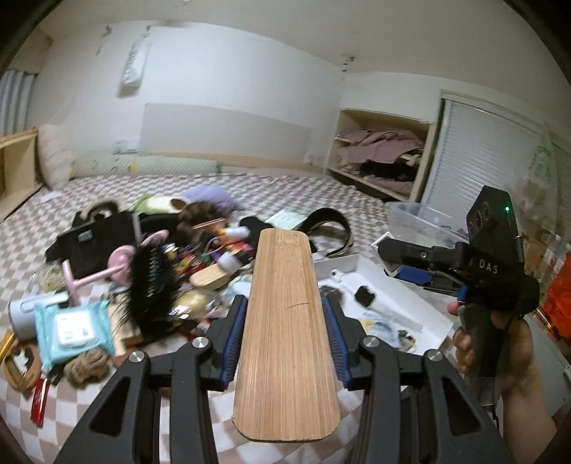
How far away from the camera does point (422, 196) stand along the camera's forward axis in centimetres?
108.9

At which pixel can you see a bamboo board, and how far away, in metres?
[286,332], 0.101 metres

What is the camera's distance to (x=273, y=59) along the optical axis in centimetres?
103.4

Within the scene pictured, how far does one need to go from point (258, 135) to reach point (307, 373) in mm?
1452

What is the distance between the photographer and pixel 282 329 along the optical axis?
102 mm

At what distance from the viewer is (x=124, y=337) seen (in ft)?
0.74

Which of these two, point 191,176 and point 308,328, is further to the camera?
point 191,176

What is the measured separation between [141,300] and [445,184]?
53.52 inches

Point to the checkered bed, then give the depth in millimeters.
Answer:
(293, 186), 1218 millimeters

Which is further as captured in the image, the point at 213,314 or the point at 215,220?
the point at 215,220

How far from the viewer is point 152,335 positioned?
0.871ft

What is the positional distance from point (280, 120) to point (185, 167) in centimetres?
70.8

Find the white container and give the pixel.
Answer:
[425, 314]

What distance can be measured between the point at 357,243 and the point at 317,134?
1.13 metres

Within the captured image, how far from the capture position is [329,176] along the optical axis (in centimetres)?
162.7

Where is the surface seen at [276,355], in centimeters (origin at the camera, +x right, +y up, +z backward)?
(-0.3, -4.9, -8.9)

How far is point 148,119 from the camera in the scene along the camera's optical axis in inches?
35.49

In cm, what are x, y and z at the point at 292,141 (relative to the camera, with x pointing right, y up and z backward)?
(6.4, 73.4, -144.2)

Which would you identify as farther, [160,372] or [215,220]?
[215,220]

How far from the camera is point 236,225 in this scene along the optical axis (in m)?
0.67
